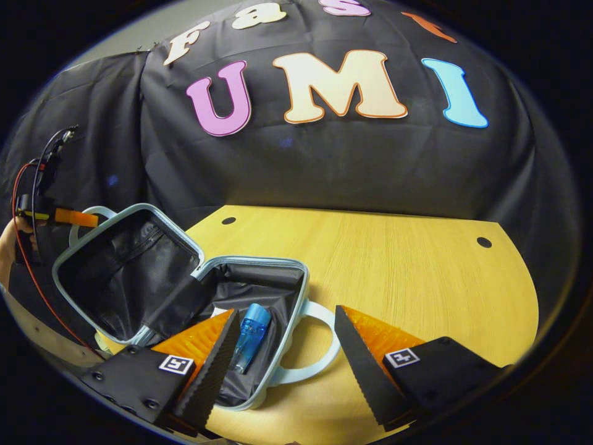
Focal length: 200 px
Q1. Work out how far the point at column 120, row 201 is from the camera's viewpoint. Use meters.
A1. The camera is 0.607m from the point at column 120, row 201.

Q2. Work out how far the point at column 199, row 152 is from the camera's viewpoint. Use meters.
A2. The camera is 0.685m from the point at column 199, row 152.

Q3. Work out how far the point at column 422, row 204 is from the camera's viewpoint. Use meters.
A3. The camera is 0.565m from the point at column 422, row 204.

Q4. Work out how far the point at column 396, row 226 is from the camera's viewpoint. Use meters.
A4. The camera is 0.549m from the point at column 396, row 226.

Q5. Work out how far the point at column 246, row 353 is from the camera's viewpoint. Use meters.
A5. The camera is 0.252m from the point at column 246, row 353.

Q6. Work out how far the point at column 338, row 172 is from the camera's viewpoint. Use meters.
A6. The camera is 0.601m from the point at column 338, row 172.

